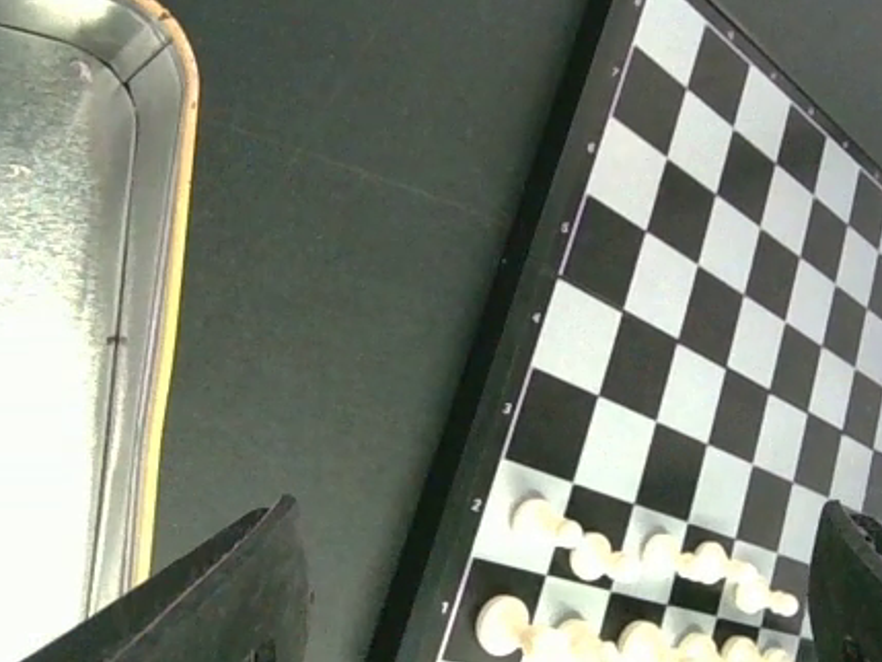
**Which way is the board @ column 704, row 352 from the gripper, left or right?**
right

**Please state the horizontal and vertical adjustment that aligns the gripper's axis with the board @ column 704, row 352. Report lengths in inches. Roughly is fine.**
2 inches right / 4 inches down

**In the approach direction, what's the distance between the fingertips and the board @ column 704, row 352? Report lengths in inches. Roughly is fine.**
8 inches

